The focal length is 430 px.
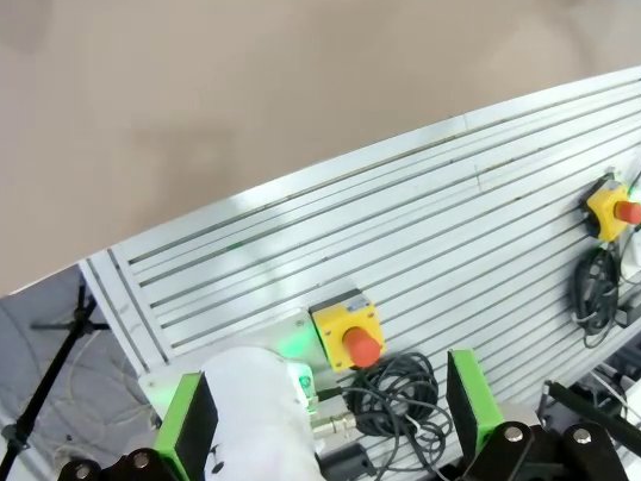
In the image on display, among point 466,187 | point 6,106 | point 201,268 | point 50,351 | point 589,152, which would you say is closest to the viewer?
point 6,106

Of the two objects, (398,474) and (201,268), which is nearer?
(201,268)

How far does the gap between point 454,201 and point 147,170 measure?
41.1cm

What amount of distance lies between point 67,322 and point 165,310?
93.2 centimetres

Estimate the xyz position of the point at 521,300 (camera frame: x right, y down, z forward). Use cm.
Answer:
(33.4, 9.9, 66.4)

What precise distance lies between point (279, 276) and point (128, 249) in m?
0.19

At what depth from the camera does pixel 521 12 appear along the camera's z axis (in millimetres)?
392

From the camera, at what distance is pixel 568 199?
2.106ft

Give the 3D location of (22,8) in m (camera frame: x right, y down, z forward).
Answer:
(-0.254, -0.198, 0.267)

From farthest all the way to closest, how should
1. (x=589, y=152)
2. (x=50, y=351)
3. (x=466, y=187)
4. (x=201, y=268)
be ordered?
(x=50, y=351) > (x=589, y=152) > (x=466, y=187) > (x=201, y=268)

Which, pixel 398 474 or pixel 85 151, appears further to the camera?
pixel 398 474

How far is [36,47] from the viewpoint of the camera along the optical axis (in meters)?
0.28

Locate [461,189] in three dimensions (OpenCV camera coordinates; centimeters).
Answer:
(19.7, -7.1, 58.0)

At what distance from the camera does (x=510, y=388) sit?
0.71 m

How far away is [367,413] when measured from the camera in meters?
0.58

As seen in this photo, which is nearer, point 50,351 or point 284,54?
point 284,54

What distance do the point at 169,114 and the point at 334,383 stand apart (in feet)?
1.38

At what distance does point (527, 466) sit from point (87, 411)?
152.7cm

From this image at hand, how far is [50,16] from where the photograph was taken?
0.28 metres

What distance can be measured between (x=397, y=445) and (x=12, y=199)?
60.5cm

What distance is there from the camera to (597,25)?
0.42 m

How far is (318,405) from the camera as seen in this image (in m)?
0.54

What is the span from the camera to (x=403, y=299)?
598mm
